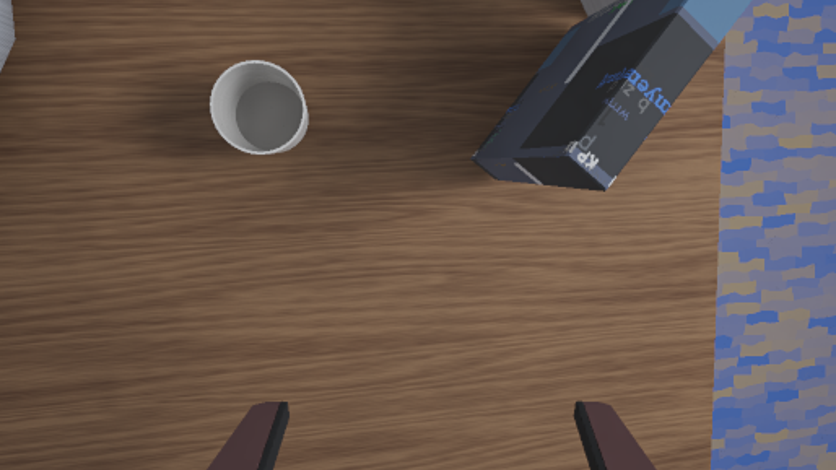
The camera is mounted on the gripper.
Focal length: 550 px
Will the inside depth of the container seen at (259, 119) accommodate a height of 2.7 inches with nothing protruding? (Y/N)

N.

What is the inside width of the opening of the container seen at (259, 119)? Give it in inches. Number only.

1.4

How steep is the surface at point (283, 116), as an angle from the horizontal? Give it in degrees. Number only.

0

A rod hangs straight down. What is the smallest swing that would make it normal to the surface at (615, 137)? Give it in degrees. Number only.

0

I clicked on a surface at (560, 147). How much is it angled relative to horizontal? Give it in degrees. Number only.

90

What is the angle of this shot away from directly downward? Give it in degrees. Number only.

11

